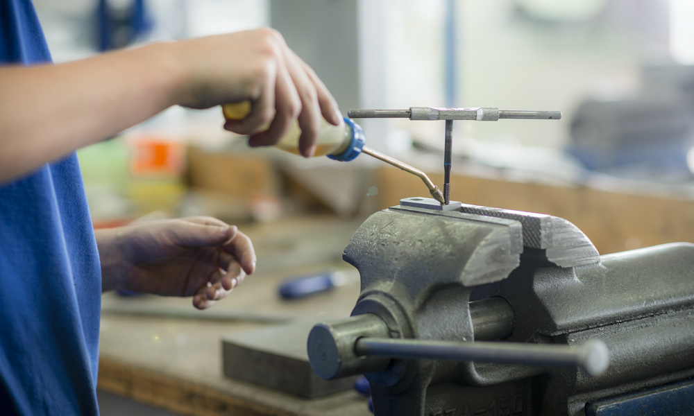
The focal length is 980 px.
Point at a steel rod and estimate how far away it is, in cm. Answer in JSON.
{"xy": [492, 352], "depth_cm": 64.2}
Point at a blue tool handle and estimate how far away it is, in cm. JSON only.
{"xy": [306, 286], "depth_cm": 142.6}
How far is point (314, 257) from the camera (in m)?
1.697
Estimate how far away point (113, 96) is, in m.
0.668
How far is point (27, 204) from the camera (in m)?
0.767
